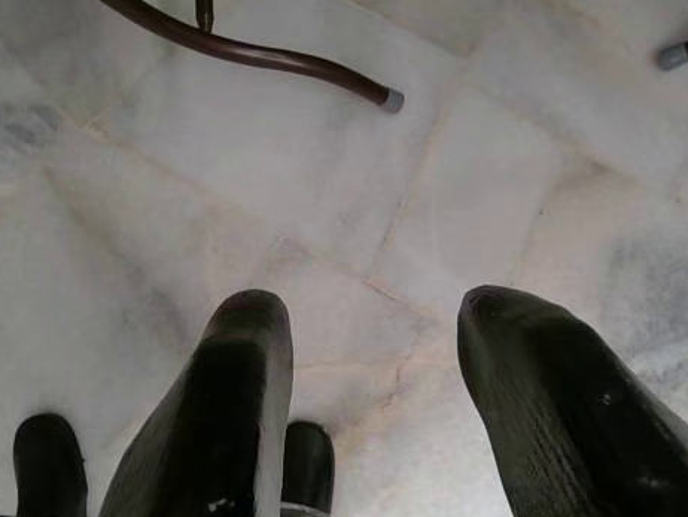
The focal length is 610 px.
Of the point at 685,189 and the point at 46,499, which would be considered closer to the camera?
the point at 46,499

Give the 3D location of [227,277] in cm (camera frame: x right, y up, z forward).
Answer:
(-13.4, -2.3, 68.0)

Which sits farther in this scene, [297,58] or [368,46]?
[368,46]

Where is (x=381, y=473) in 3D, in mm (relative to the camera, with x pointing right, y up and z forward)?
(40, -232, 645)

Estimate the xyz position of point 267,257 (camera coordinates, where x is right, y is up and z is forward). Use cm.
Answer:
(-8.8, 0.1, 68.4)

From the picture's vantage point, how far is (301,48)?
73.1 centimetres

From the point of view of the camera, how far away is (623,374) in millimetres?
97

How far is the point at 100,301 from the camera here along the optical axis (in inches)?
26.55

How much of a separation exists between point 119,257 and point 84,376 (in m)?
0.140

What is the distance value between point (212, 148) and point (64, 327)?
267 mm

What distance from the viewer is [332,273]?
0.682m

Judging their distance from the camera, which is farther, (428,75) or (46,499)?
(428,75)

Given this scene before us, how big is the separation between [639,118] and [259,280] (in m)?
0.480

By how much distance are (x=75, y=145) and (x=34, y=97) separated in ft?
0.275

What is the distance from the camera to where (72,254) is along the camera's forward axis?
68.4 cm

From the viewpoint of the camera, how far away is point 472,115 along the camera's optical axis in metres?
0.716

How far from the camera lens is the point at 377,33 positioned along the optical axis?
2.413 ft

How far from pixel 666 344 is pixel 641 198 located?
6.51 inches

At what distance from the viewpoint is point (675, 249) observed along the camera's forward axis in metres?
0.691

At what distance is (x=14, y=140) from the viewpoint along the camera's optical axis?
2.326 feet

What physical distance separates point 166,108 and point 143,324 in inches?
10.22
